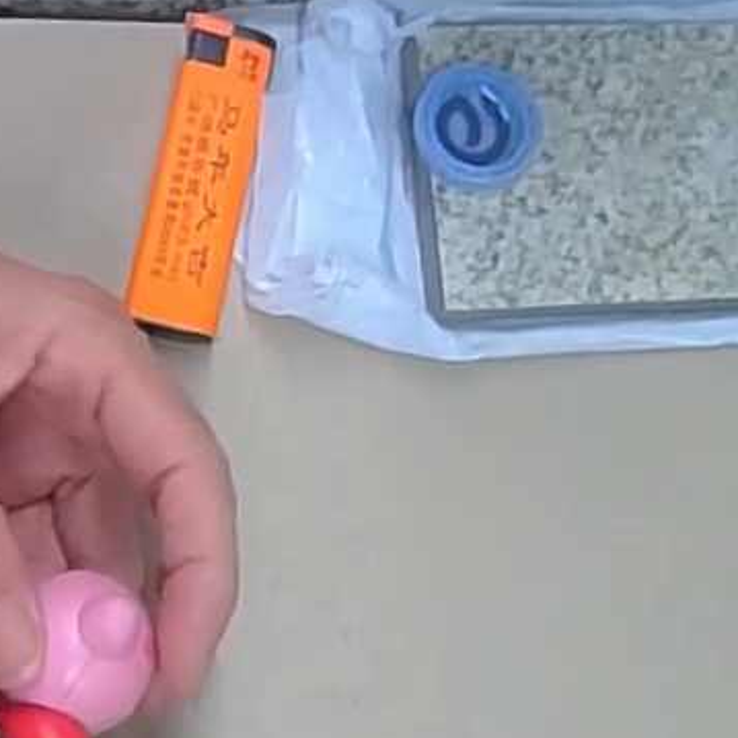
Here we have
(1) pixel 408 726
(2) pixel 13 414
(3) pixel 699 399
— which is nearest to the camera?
(2) pixel 13 414

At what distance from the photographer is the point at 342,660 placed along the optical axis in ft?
0.987

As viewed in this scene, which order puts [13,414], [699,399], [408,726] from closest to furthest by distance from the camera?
[13,414] < [408,726] < [699,399]

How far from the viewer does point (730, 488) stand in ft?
1.087

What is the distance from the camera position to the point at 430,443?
317 millimetres

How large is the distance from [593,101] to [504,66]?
25 millimetres

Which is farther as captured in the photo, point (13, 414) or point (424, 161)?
point (424, 161)

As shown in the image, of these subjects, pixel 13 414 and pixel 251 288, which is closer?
pixel 13 414

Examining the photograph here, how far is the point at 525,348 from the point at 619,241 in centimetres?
3.6

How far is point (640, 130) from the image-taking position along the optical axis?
32.0 cm

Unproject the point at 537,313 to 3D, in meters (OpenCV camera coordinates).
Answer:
(0.041, -0.014, 0.308)

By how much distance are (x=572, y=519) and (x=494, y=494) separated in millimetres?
21

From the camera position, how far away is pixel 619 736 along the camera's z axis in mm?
314

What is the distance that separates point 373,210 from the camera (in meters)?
0.310

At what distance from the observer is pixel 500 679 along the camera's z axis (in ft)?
1.017

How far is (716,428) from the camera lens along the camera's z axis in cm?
33.2

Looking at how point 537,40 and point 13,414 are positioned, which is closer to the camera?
point 13,414

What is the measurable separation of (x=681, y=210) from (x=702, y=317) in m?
0.028

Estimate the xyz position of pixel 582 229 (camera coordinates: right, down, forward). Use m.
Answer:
(0.053, -0.035, 0.313)

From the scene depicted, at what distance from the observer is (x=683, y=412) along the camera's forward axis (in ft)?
1.086

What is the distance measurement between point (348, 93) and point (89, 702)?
16.0 centimetres

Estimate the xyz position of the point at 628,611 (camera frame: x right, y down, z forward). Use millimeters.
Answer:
(64, 60, 321)
